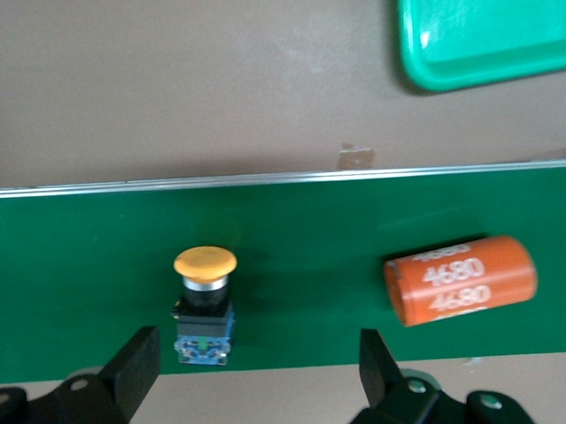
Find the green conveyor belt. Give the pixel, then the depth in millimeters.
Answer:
[309, 256], 240 millimeters

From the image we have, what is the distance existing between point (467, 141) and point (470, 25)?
89 mm

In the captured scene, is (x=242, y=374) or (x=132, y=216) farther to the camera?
(x=242, y=374)

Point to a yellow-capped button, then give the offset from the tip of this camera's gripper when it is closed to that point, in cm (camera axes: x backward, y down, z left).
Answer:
(205, 301), offset (-6.0, -0.2, 4.1)

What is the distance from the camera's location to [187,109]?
0.278 m

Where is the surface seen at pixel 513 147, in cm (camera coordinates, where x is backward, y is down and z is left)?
(-29.0, -5.7, -19.5)

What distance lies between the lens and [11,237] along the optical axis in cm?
23.0

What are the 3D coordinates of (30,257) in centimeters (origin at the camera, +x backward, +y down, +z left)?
(-23.5, 3.1, 17.7)

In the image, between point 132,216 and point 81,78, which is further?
point 81,78

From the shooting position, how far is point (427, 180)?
0.747 ft

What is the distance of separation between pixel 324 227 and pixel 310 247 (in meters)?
0.017

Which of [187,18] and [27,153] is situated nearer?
[187,18]

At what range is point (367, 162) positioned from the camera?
29.2 centimetres

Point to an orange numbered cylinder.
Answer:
(459,279)

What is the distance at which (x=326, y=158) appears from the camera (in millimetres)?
291

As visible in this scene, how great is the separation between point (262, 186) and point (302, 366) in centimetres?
14.4

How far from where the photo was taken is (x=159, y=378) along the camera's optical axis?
35.3cm

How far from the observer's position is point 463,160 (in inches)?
11.52

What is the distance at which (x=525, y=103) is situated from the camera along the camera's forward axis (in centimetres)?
27.9

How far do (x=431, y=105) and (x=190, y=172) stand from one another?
0.208 metres
